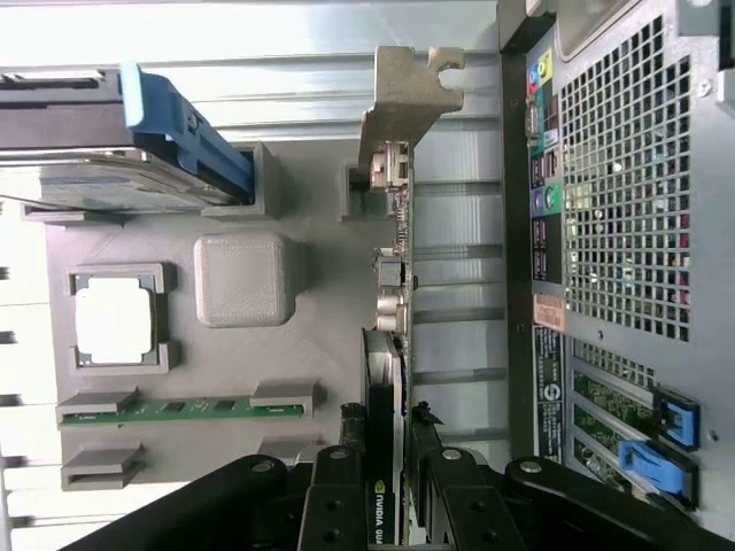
**Question:** Compute the depth of pixel (524, 88) in camera coordinates.
Options: 26.2cm | 15.1cm
**Answer:** 26.2cm

**Question:** Please give distance of pixel (422, 336) from pixel (556, 440).
Options: 2.7cm | 10.4cm | 5.3cm | 1.4cm
**Answer:** 10.4cm

**Question:** Which is farther from the spot the photo was taken from, pixel (231, 507) or pixel (699, 505)?
Options: pixel (231, 507) | pixel (699, 505)
**Answer:** pixel (699, 505)

**Question:** Could you estimate how far pixel (422, 336) is from the camera?
Options: 29.1cm | 14.6cm
**Answer:** 29.1cm

**Question:** Estimate the distance between the camera and pixel (139, 243).
Options: 17.8cm | 27.2cm | 11.7cm | 7.6cm
**Answer:** 27.2cm

